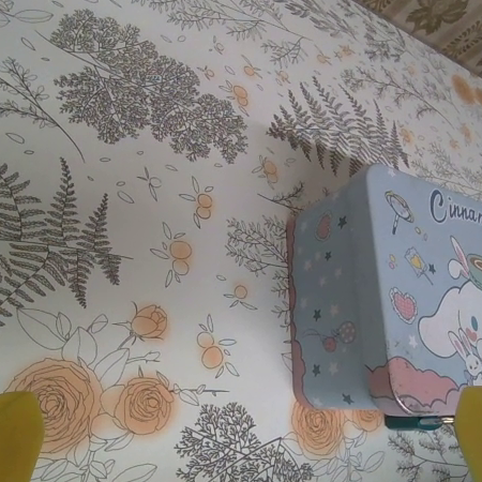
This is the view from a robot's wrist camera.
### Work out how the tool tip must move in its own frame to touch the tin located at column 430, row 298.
right by 9.5cm, down by 4.1cm, forward by 11.3cm

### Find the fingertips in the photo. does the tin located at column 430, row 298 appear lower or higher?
higher

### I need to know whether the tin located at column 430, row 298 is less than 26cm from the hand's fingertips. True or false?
true

